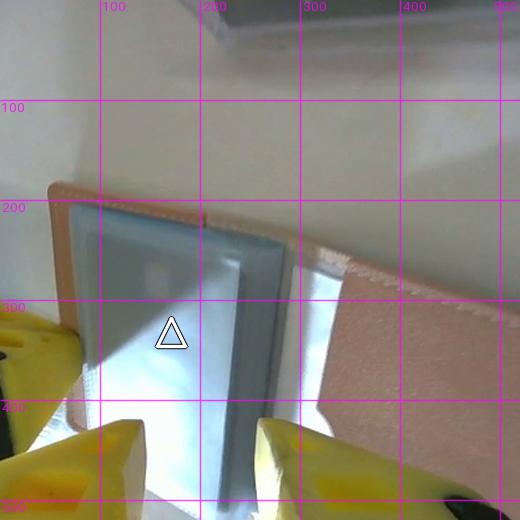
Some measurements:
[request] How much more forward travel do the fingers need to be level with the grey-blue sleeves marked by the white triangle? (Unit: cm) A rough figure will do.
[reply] Approx. 5 cm.
